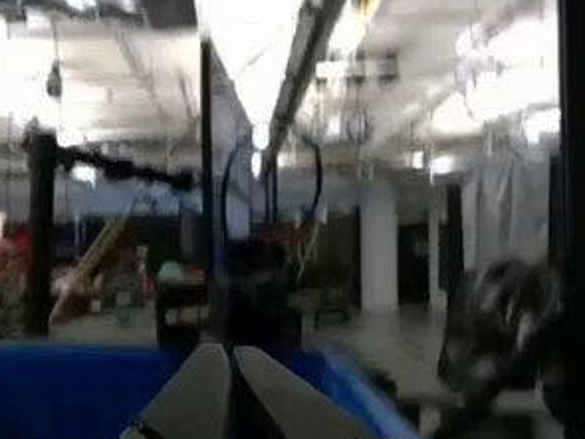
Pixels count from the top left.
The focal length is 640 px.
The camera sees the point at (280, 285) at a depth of 27 inches.
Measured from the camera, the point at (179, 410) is 3 inches away.
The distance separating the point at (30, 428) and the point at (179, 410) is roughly 24 inches.
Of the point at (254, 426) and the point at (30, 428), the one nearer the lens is the point at (254, 426).
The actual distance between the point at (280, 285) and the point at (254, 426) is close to 24 inches.
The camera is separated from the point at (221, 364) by 4 inches.
